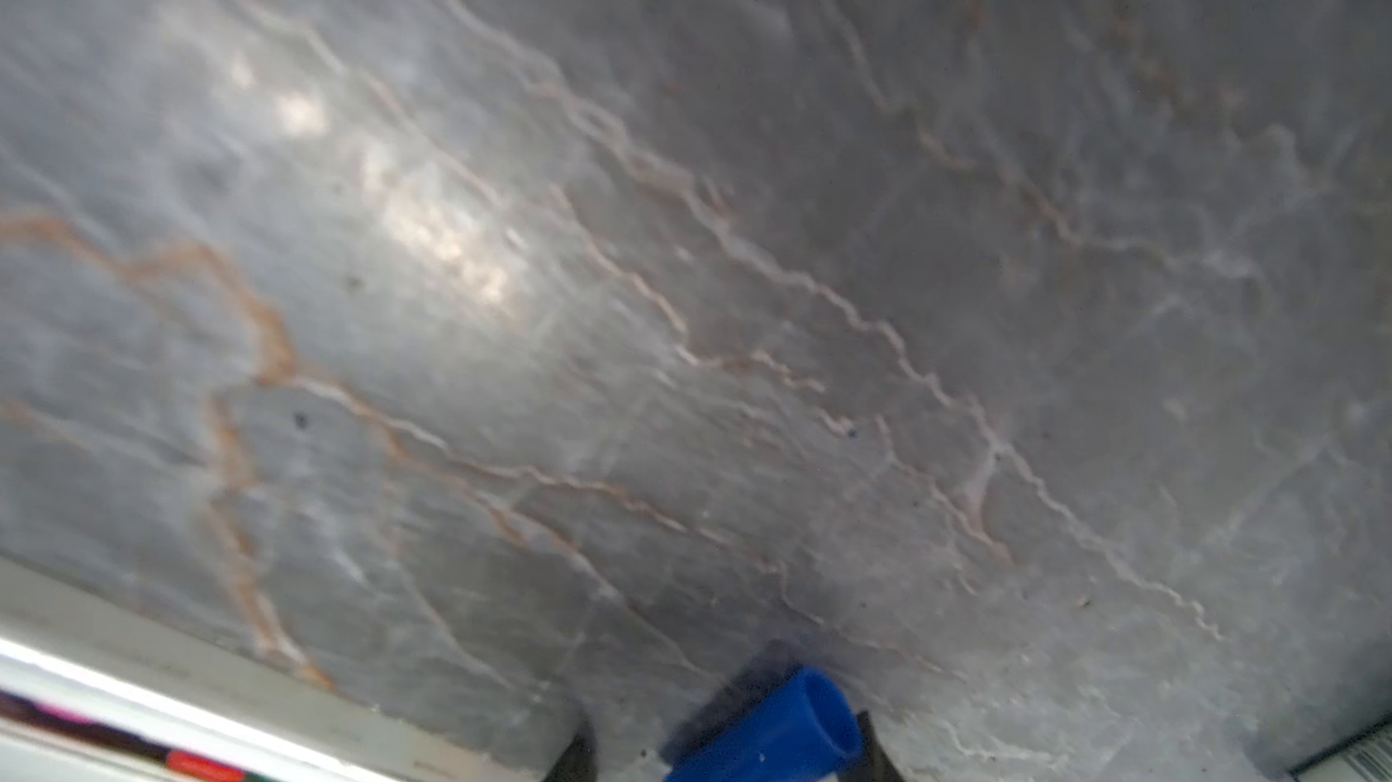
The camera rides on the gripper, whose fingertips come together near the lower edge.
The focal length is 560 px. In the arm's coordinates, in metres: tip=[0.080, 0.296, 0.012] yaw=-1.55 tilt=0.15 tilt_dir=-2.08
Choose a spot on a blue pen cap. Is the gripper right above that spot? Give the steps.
Blue pen cap: pixel (757, 762)
Spot straight below the gripper: (717, 771)
Offset right in the image ≈ 0.006 m
Offset up in the image ≈ 0.009 m
Image right, in the arm's axes = (cos(yaw), sin(yaw)) = (cos(-1.55), sin(-1.55)) = (0.021, -1.000)
Image up, in the arm's axes = (-sin(yaw), cos(yaw)) = (1.000, 0.021)
Move = offset right · image right + offset up · image up = 0.006 · (0.021, -1.000) + 0.009 · (1.000, 0.021) = (0.009, -0.006) m
Target = tip + move = (0.080, 0.296) + (0.009, -0.006) = (0.089, 0.290) m
Distance to move = √(0.009² + (-0.006)²) = 0.011 m
Lined up (within 0.02 m)? 0.011 < 0.02, so yes
